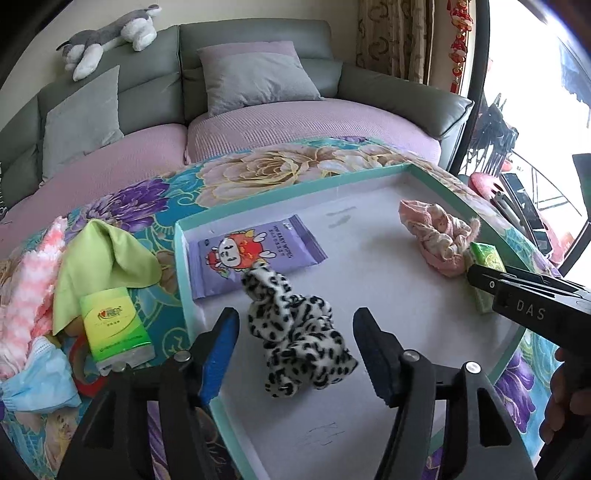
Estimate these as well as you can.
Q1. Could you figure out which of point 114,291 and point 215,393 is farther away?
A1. It's point 114,291.

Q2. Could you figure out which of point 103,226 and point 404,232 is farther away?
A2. It's point 404,232.

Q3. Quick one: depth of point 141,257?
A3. I'd say 176 mm.

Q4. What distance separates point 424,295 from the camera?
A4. Its depth is about 163 mm.

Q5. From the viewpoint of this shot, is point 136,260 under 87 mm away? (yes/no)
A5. no

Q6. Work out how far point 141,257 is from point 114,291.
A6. It's about 48 mm.

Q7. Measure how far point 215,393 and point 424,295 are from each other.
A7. About 166 mm.

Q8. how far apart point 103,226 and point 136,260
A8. Straight line: 48 mm.

